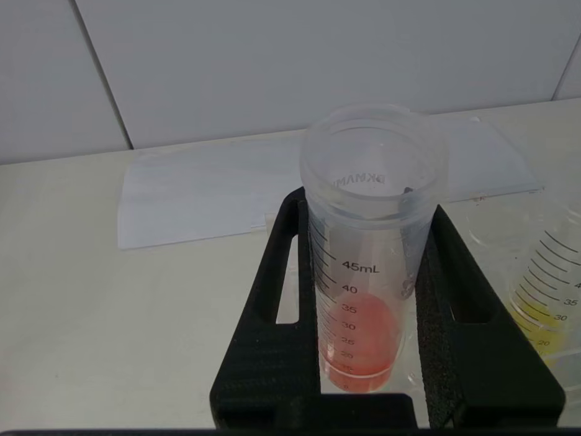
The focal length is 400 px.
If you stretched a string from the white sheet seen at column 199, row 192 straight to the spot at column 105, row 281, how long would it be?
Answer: 8.6cm
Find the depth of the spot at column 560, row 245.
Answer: 11.3cm
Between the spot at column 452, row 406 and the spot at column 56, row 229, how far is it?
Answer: 28.9cm
